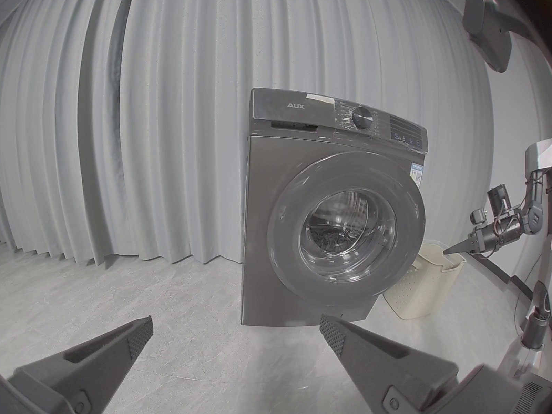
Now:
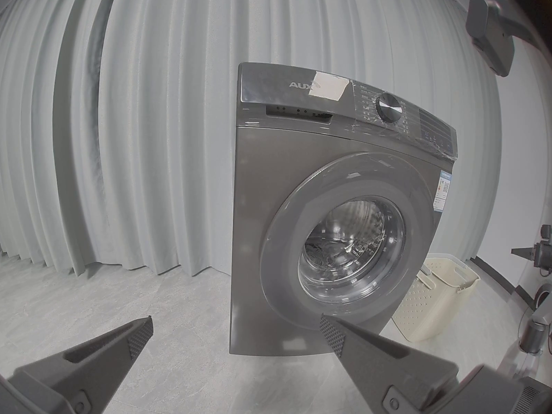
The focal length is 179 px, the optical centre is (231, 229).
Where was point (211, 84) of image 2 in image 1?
[221, 94]
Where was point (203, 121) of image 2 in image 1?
[214, 126]
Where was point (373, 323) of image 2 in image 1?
[366, 300]
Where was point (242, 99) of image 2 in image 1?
[254, 116]
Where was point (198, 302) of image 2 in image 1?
[211, 285]
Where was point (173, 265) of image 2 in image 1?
[186, 255]
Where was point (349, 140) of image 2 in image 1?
[331, 144]
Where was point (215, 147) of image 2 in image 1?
[225, 148]
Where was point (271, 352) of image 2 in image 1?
[277, 322]
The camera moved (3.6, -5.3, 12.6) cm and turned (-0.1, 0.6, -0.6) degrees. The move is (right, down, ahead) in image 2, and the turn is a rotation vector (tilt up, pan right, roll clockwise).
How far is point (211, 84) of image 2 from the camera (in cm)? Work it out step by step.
Same point in image 1: (221, 94)
Lens distortion: too large to triangulate
Depth by eye ≈ 66.0 cm
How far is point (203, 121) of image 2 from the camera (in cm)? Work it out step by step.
Same point in image 1: (214, 126)
Lens distortion: too large to triangulate
Depth by eye ≈ 74.9 cm
